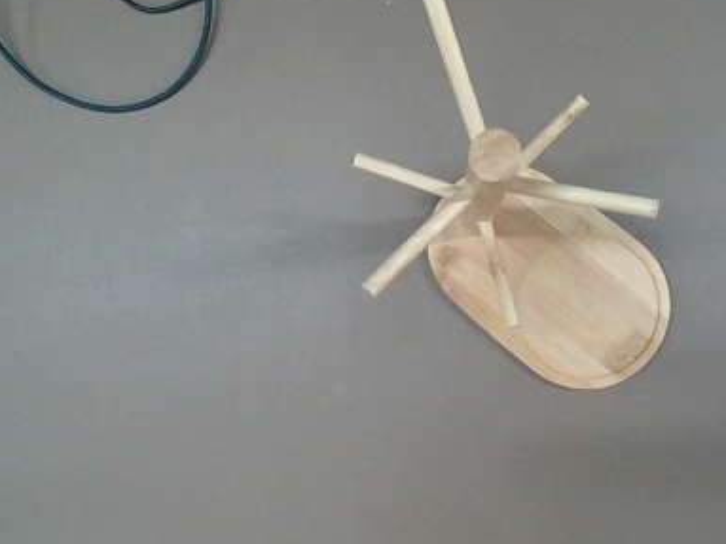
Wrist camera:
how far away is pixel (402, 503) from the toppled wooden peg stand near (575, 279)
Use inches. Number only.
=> 10
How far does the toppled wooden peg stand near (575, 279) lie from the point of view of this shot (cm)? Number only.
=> 60
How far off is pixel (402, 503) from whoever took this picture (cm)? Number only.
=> 62
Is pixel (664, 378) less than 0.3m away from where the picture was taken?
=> no
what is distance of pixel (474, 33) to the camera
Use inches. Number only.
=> 25
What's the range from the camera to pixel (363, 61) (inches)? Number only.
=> 25
